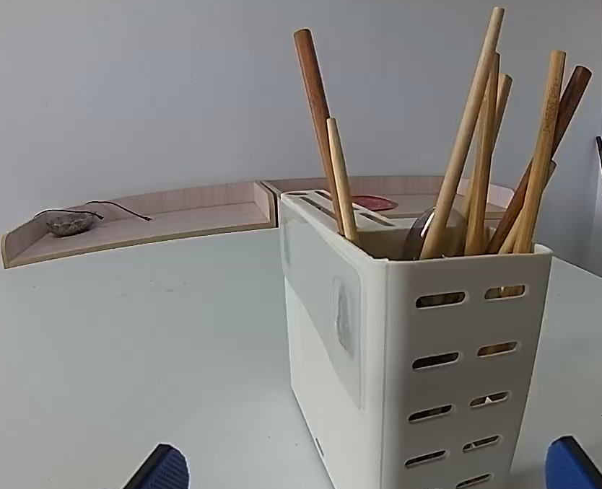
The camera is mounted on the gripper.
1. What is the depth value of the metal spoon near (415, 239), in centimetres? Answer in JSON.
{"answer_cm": 19.8}
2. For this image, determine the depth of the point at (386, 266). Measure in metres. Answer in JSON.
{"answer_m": 0.146}
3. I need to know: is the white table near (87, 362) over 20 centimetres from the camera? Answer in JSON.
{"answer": true}
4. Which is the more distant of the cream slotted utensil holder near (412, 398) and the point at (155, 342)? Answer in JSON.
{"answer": "point at (155, 342)"}
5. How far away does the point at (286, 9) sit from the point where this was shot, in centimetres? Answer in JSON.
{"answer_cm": 148.0}
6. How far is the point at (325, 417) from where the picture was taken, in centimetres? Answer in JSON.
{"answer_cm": 24.7}
